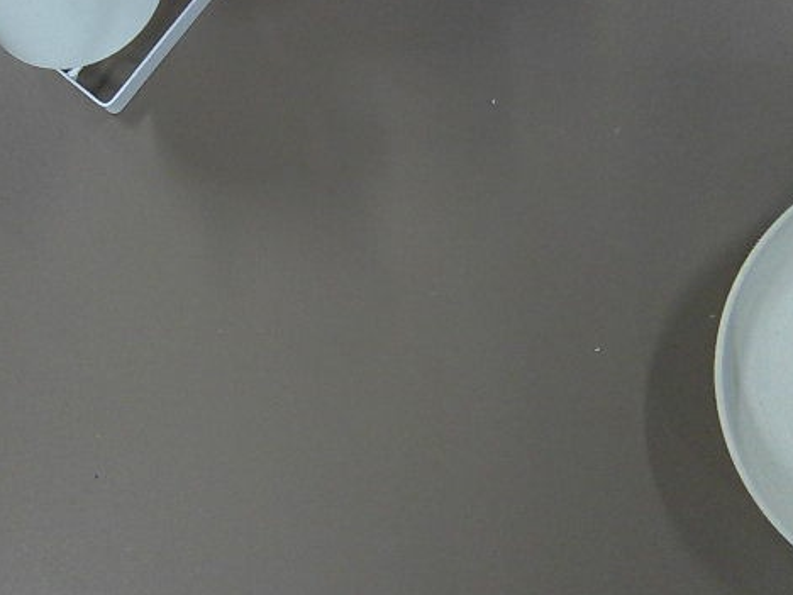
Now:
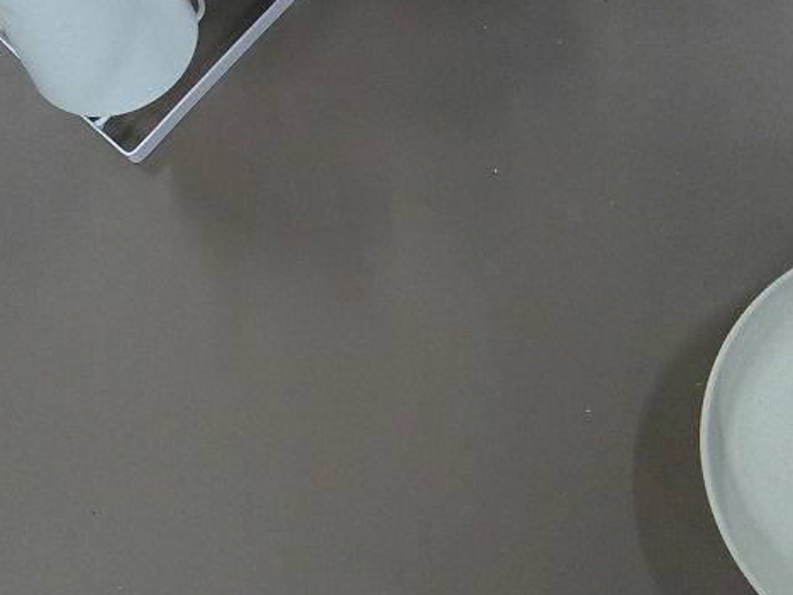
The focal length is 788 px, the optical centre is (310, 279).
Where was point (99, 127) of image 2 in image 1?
[72, 79]
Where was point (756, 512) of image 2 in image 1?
[774, 446]
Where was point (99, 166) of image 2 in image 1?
[75, 120]
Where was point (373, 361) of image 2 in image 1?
[373, 310]
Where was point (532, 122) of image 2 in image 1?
[531, 48]
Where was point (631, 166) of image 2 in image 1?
[637, 90]
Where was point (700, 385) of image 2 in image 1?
[714, 317]
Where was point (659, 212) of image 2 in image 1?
[669, 137]
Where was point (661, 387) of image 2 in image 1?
[673, 321]
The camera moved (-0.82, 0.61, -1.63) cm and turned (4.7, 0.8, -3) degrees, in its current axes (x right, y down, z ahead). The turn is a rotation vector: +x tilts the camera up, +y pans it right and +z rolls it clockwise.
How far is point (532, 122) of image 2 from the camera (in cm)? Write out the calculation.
Same point in image 1: (531, 48)
Lens distortion: small
With the camera's turn undone = (531, 48) rotated by (-4.7, -0.8, 3) degrees = (525, 129)
Shift in x = 525 − 532 = -7 px, too small to triangulate
Depth by eye ≈ 40.9 cm
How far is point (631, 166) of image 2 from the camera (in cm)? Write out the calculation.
Same point in image 1: (637, 90)
Lens distortion: small
With the camera's turn undone = (637, 90) rotated by (-4.7, -0.8, 3) degrees = (627, 175)
Shift in y = 175 − 166 = 9 px, too small to triangulate
Depth by eye ≈ 40.2 cm
